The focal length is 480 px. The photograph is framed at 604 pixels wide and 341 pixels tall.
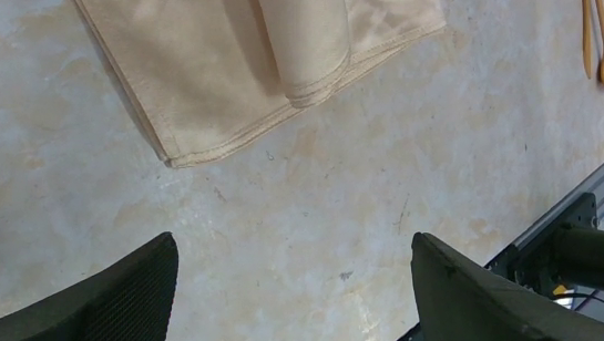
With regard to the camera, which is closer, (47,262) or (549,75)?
(47,262)

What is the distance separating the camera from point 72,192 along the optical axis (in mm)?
212

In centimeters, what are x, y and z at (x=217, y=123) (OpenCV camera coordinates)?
(-4.5, -2.5, 25.6)

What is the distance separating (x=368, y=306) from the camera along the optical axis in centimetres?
34.7

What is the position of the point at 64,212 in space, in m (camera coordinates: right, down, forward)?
(-0.106, 0.018, 0.210)

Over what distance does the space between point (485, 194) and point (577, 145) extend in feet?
0.662

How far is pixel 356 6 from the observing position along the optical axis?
0.307 metres

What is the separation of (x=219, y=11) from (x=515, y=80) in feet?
1.043

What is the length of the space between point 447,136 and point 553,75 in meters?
0.198

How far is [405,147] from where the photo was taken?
35.8cm

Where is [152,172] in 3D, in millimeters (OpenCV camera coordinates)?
(-74, 1, 235)

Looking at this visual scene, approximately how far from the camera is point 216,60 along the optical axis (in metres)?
0.252

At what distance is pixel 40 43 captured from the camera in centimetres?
20.0

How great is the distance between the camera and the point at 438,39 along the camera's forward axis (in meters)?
0.374

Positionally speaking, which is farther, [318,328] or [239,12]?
[318,328]

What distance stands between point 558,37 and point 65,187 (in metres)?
0.495

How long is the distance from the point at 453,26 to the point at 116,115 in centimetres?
27.8

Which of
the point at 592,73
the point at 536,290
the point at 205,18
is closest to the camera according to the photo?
the point at 205,18

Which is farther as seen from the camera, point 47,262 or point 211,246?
point 211,246

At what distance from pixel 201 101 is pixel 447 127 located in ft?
0.728

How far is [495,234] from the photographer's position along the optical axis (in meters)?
0.456

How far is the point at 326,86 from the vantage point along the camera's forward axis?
0.811ft

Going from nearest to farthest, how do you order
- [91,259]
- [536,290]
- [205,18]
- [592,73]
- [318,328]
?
1. [91,259]
2. [205,18]
3. [318,328]
4. [536,290]
5. [592,73]
